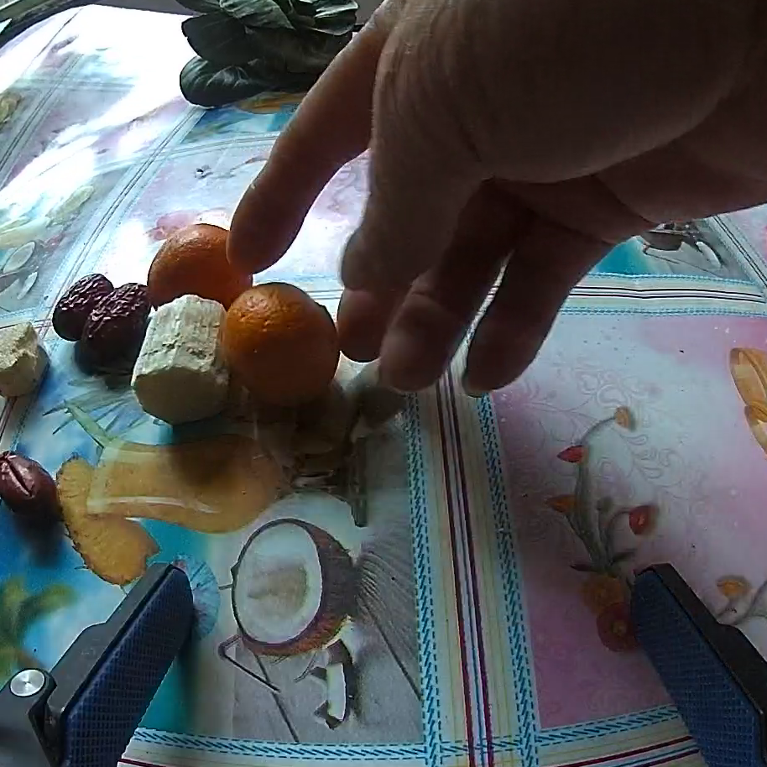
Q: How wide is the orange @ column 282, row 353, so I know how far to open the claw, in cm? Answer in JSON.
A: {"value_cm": 3}
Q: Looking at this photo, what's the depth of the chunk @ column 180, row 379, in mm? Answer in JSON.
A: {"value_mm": 124}
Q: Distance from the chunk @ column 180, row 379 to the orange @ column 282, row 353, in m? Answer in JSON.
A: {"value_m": 0.03}
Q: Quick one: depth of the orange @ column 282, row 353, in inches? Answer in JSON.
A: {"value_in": 5}
